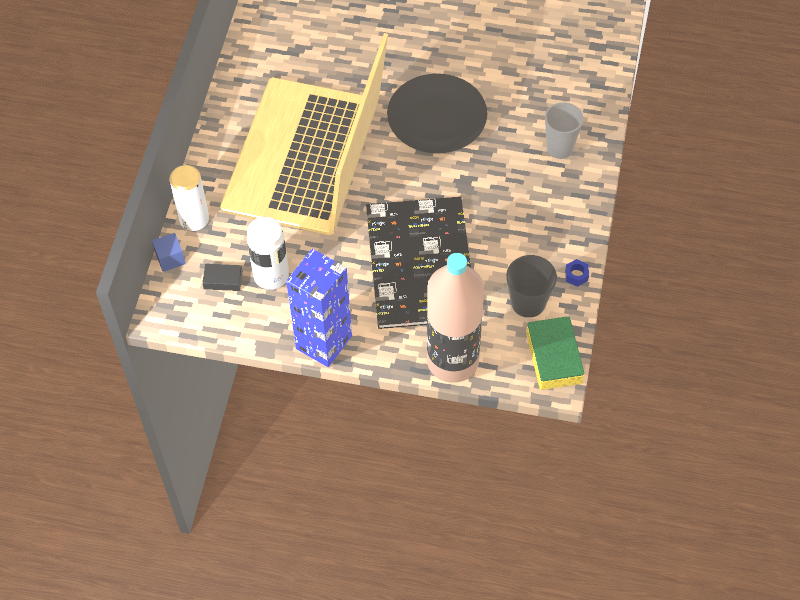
### The box near [320, 307] and point [436, 102]: how much farther off is the second one (metres)?
Point [436, 102] is farther by 0.45 m.

### Taking 1.1 m as the threshold, is the cube near [168, 252] beyond it from the camera? Answer yes or no.
Yes

### the depth at the book near [411, 254] (metres)?
2.66 m, roughly.

### Give the range difference of point [280, 105] relative to point [466, 345]. Use metres.
About 0.39 m.

### At what distance from the camera does the sponge near [555, 353] appear (metres)?
I'd estimate 2.53 m.

### Is the separation between point [269, 380] and the camera under 5 m? Answer yes or no.
Yes

### Point [460, 411] — depth (metres)?
The depth is 3.48 m.

### How far is point [245, 372] from me, looking through this camera (metres)?
About 3.54 m.

